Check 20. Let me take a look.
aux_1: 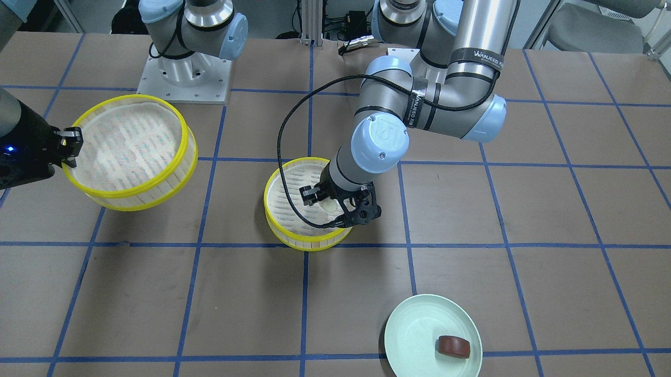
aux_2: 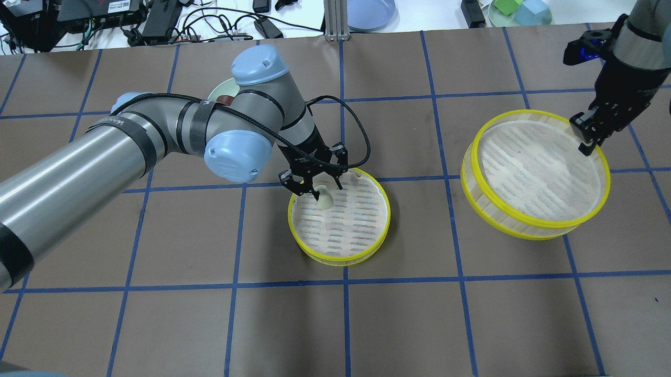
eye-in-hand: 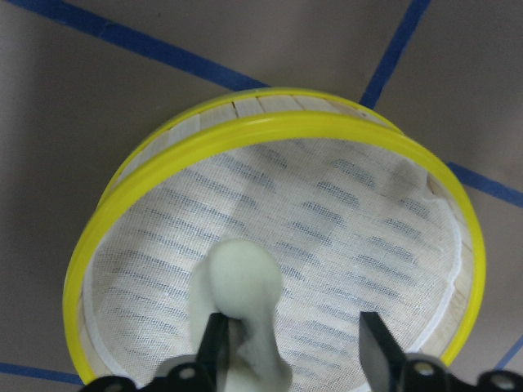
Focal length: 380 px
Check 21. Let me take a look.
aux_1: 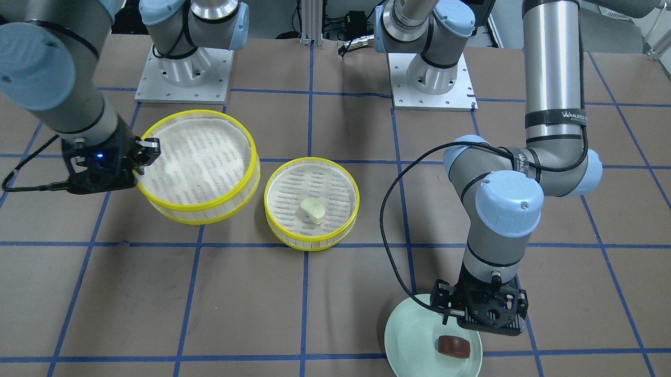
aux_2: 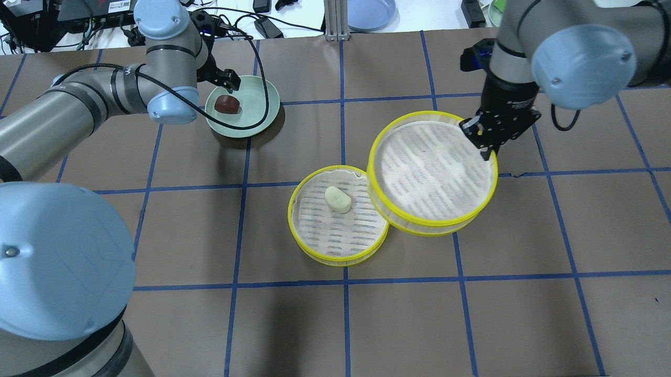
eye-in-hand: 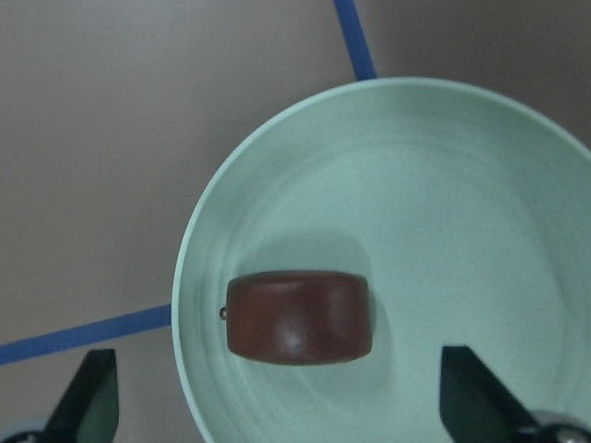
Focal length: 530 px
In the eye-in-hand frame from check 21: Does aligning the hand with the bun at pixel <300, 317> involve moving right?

Yes.

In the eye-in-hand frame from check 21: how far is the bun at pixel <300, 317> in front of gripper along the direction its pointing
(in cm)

5.1 cm.

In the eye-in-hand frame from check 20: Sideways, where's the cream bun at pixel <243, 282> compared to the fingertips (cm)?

Left 2.0 cm.

